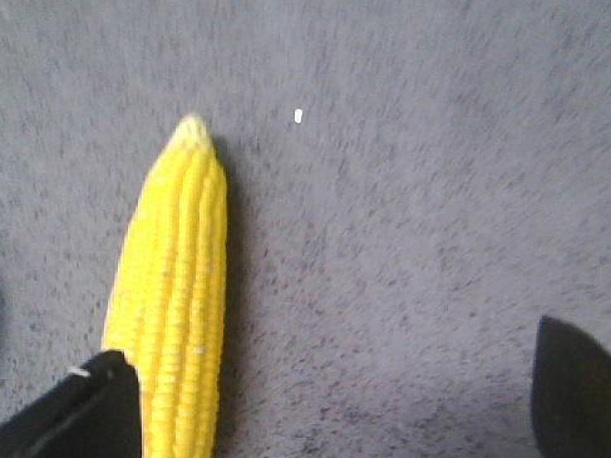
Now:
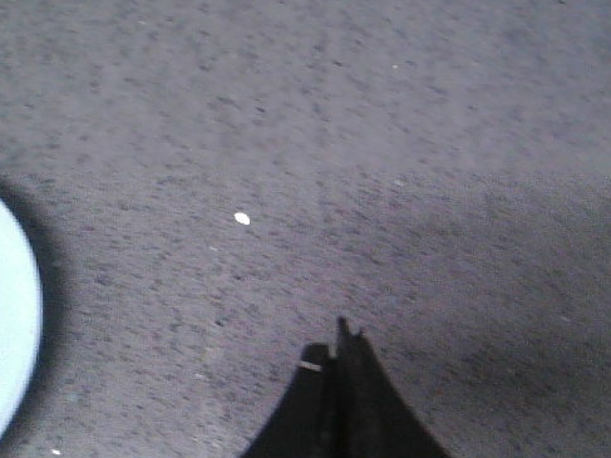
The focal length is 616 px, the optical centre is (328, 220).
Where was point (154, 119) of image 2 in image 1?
[113, 176]
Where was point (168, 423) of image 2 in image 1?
out of view
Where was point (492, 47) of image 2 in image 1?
[448, 108]
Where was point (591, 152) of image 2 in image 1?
[551, 203]
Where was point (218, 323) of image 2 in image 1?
hidden
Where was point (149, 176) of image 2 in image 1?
[99, 227]
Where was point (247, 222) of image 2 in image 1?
hidden
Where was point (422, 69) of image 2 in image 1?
[376, 129]
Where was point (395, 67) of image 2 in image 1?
[351, 127]
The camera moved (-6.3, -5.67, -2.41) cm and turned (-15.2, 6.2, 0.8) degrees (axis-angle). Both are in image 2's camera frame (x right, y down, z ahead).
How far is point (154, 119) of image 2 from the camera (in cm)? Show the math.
Match in image 1: (113, 176)
Lens distortion: small
Without the rotation = (113, 176) rotated by (15.2, -6.2, -0.8) degrees = (18, 2)
Parallax in x = 18 - 154 = -136 px
Pixels from centre = 18 - 328 = -310 px
Depth = (focal length * move right - pixels from centre * move ahead) / parallax = (616 * (-6.3) - (-310) * (-2.41)) / (-136) = (-3880.8 - 747.1) / (-136) = -4627.9 / (-136) = 34.0 cm
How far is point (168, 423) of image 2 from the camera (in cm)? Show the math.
Match in image 1: out of view, so can't triangulate
Estimated depth: about 29.8 cm
